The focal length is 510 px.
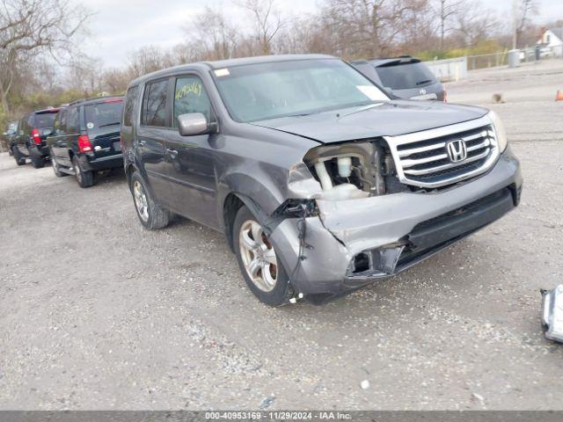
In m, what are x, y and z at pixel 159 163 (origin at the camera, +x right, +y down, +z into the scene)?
(-1.29, -0.50, 5.44)

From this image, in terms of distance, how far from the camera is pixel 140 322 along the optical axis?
4059mm

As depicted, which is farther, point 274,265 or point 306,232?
point 274,265

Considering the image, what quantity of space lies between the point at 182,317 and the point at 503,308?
237 centimetres

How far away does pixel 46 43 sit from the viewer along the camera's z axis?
35.6 m

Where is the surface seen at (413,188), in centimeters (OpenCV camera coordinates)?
(87, -15, 339)

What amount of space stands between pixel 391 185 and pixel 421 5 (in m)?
37.9

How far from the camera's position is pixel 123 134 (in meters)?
6.68

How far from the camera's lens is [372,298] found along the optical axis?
13.0 ft

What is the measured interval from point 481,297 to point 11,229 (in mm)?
7013

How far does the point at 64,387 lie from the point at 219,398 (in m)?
1.07

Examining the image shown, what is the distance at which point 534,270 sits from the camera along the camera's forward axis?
13.4 ft

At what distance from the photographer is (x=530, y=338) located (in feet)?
10.4

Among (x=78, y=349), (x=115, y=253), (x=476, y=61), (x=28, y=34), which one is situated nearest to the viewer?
(x=78, y=349)

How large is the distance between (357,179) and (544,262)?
188 cm

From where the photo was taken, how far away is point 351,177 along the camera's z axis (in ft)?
11.7

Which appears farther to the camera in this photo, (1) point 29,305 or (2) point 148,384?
(1) point 29,305

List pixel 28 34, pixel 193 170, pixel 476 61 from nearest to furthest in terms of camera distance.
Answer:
pixel 193 170 < pixel 28 34 < pixel 476 61

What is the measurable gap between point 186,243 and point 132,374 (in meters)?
2.67

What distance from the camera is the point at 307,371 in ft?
10.4

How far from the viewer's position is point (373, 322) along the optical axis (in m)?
3.62

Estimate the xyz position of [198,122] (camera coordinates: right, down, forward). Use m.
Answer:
(-0.66, -0.71, 4.10)

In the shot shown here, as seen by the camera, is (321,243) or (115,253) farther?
(115,253)
